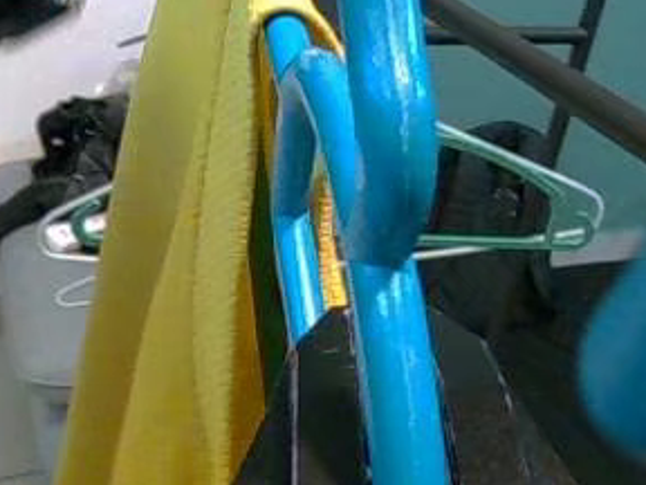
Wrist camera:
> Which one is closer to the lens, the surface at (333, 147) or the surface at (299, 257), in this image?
the surface at (333, 147)
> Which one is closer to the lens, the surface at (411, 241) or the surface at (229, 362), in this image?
the surface at (411, 241)
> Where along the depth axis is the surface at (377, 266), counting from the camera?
7.6 cm
